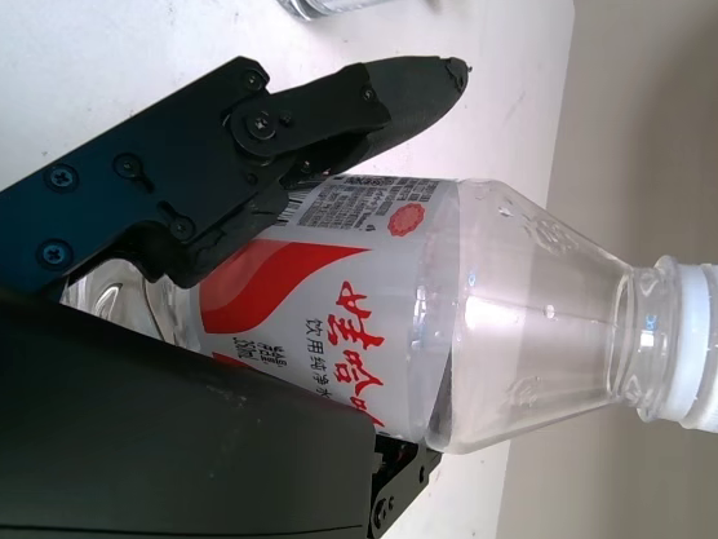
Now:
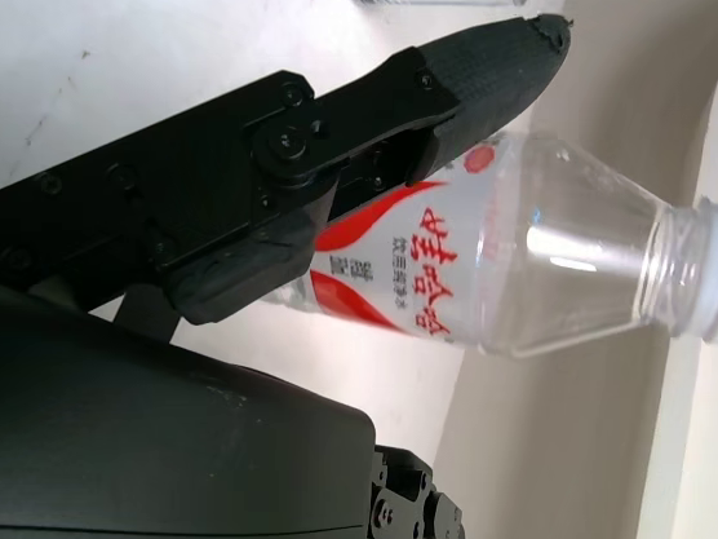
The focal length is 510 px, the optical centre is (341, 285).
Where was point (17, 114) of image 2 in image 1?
out of view
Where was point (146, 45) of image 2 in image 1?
[11, 73]
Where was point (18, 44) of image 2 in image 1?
out of view
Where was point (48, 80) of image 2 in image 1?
out of view
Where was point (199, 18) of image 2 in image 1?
[84, 45]
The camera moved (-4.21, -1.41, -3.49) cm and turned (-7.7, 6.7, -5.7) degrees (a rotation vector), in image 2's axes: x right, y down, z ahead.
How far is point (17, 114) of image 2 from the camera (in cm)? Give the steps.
Same point in image 1: out of view, so can't triangulate
Estimated depth ≈ 12.8 cm
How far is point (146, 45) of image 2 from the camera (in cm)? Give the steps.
Same point in image 1: (11, 73)
Lens distortion: small
With the camera's turn undone = (11, 73) rotated by (7.7, -6.7, 5.7) degrees = (-81, -79)
Disparity in x = -81 - 146 = -227 px
Pixels from centre = -81 - 341 = -422 px
Depth = (focal length * move right - pixels from centre * move ahead) / disparity = (510 * (-4.21) - (-422) * (-3.49)) / (-227) = (-2147.1 - 1472.78) / (-227) = -3619.88 / (-227) = 15.9 cm
